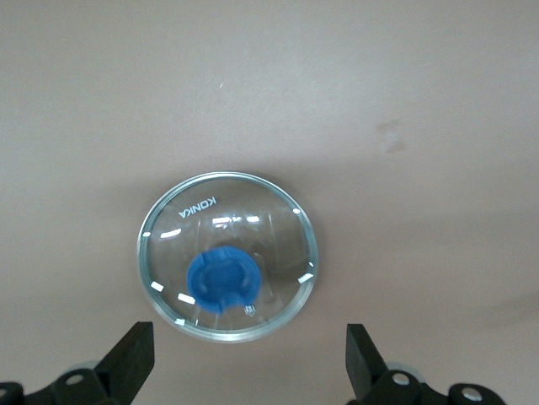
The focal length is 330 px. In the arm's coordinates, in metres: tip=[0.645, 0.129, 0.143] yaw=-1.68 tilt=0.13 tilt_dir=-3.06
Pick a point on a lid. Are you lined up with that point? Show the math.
Lid: at (229, 253)
Spot straight below the gripper: (257, 238)
Error right in the picture ~ -0.021 m
Error up in the picture ~ 0.004 m
Picture right, in the arm's axes = (cos(yaw), sin(yaw)) = (cos(-1.68), sin(-1.68)) = (-0.109, -0.994)
Picture up, in the arm's axes = (-sin(yaw), cos(yaw)) = (0.994, -0.109)
Move = error right * picture right + error up * picture up = -0.021 * (-0.109, -0.994) + 0.004 * (0.994, -0.109) = (0.006, 0.020) m
Goal = tip + move = (0.645, 0.129) + (0.006, 0.020) = (0.651, 0.149) m
Distance to move = sqrt(0.006**2 + 0.020**2) = 0.021 m
Lined up (within 0.02 m)? 0.021 >= 0.02, so no
